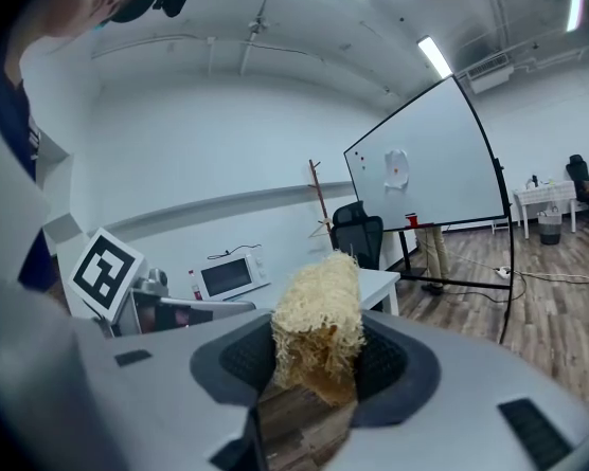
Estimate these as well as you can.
So how far away from us is point <183, 247> in this picture?

about 1.24m

Where along the depth axis is point <349, 104>, counting from the camera?

about 1.97m

Along the viewing direction, how far away is point <257, 108>?

about 1.43m

What's the depth to point <356, 352>?

about 0.08m

How far does point <326, 243> lie from the point of view of this shot?

about 1.75m

Looking at this photo, what's the depth of point <213, 152>?

about 1.26m

What's the z-distance of point <272, 246> from the camera?

about 1.53m

